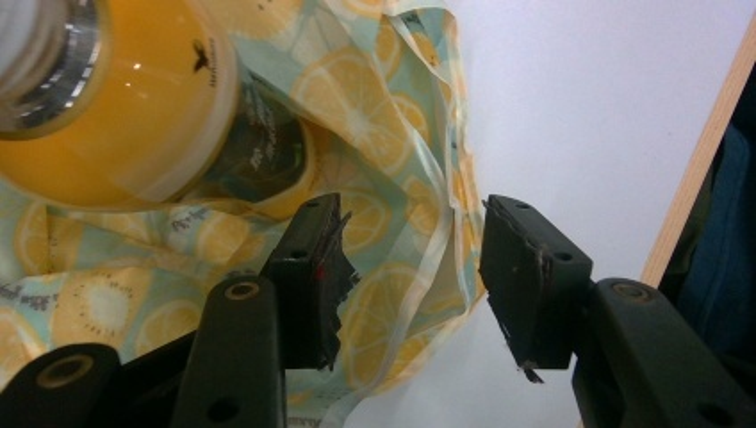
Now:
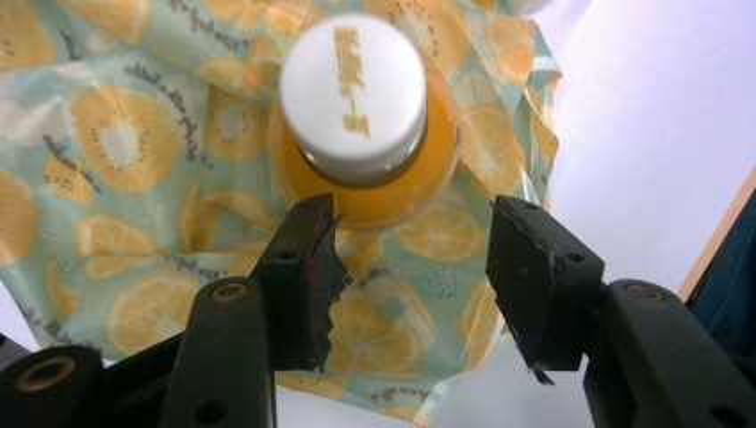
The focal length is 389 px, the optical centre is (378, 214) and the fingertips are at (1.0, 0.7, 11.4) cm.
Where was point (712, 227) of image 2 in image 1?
[674, 187]
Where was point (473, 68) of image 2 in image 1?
[315, 8]
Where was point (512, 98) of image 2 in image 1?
[366, 36]
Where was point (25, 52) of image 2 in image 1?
out of view
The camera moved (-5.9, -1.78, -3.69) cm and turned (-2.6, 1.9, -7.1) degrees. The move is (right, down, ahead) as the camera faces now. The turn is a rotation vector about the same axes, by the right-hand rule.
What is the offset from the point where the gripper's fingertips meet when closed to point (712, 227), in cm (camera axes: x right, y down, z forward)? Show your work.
Same point in image 1: (674, 187)
Lens distortion: small
Without the rotation = (674, 187) rotated by (2.6, -1.9, 7.1) degrees = (657, 205)
Shift in x = 657 - 712 = -55 px
Pixels from centre = 657 - 378 = 279 px
Depth = (focal length * move right - pixels from centre * move ahead) / shift = (389 * (-5.9) - 279 * (-3.69)) / (-55) = (-2295.1 - (-1029.51)) / (-55) = -1265.59 / (-55) = 23.0 cm
Right of the camera: about 20.0 cm
Down from the camera: about 0.8 cm
Offset = (right, down, depth) - fingertips = (20.0, 0.8, 23.0) - (1.0, 0.7, 11.4) = (19.0, 0.1, 11.6) cm
Is that point where the fingertips would close? no
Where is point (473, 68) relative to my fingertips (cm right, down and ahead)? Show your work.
Same point in image 1: (315, 8)
Lens distortion: small
Without the rotation = (315, 8) rotated by (2.6, -1.9, 7.1) degrees = (328, -24)
Shift in x = 328 - 473 = -145 px
Pixels from centre = 328 - 378 = -50 px
Depth = (focal length * move right - pixels from centre * move ahead) / shift = (389 * (-5.9) - (-50) * (-3.69)) / (-145) = (-2295.1 - 184.5) / (-145) = -2479.6 / (-145) = 17.1 cm
Right of the camera = (x - centre x) * depth / focal length = (473 - 378) * 17.1 / 389 = 4.2 cm
Down from the camera = (y - centre y) * depth / focal length = (68 - 214) * 17.1 / 389 = -6.4 cm
Offset = (right, down, depth) - fingertips = (4.2, -6.4, 17.1) - (1.0, 0.7, 11.4) = (3.2, -7.1, 5.7) cm
Is that point where the fingertips would close? no
